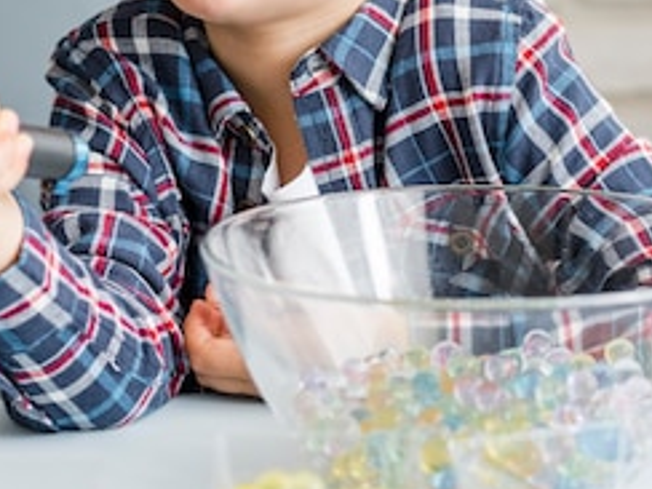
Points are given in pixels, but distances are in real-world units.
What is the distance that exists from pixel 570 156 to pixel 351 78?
0.14 m

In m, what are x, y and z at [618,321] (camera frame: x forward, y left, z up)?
(0.92, -0.12, -0.03)

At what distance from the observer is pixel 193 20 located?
1.34 m

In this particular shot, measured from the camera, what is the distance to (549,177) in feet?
4.15

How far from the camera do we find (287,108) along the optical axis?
1339 millimetres

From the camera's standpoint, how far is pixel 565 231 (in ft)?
3.65

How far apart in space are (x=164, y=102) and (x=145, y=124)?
0.02 meters

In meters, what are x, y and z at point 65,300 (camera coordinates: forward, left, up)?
(1.10, 0.13, -0.03)

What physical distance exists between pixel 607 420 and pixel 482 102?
1.40 ft

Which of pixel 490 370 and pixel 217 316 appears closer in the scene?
pixel 490 370

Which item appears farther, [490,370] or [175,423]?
[175,423]

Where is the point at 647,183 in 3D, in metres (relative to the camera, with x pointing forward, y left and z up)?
(1.25, -0.18, 0.04)

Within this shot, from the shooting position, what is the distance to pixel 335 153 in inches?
51.4

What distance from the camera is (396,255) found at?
1.11 metres

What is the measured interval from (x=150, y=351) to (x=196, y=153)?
8.0 inches

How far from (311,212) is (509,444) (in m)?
0.25

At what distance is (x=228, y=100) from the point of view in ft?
4.28

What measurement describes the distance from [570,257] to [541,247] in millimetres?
16

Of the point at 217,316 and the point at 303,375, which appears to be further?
the point at 217,316

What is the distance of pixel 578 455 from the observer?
33.9 inches

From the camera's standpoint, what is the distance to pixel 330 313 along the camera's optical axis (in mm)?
929
